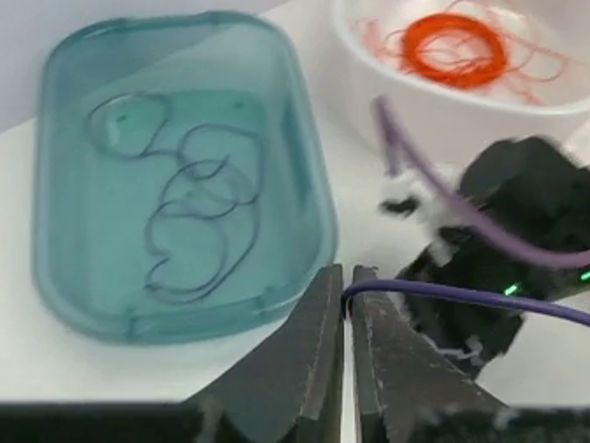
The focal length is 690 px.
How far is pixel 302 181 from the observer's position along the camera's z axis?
2.169ft

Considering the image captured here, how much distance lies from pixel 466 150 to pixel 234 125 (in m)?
0.256

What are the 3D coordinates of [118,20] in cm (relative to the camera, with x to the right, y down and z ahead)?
(-18.8, -21.6, 74.8)

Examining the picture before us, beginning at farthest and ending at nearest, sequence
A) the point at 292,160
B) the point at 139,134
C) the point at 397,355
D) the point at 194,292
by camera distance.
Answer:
the point at 139,134
the point at 292,160
the point at 194,292
the point at 397,355

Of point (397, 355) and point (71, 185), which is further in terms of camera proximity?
point (71, 185)

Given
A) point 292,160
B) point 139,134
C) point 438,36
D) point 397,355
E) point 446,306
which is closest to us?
point 397,355

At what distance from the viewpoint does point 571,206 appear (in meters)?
0.402

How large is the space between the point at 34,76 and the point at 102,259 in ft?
0.717

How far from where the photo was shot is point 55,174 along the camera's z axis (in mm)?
647

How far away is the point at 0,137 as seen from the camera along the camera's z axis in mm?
756

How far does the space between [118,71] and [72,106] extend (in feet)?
0.215

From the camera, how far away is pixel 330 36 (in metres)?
0.857

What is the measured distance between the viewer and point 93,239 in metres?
0.681

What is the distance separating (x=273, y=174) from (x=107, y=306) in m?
0.211

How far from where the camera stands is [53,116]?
679 millimetres

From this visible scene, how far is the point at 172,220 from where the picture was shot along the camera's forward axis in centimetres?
69.7

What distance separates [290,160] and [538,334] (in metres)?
0.295

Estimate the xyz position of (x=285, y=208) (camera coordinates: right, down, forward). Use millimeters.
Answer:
(-9, -14, 706)

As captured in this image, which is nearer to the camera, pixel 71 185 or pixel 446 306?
pixel 446 306

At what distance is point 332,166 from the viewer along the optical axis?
739 mm

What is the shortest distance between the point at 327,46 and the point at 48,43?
0.319 m

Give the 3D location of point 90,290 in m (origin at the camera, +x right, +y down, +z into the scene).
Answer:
(-0.184, 0.062, 0.642)

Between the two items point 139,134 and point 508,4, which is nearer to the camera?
point 139,134
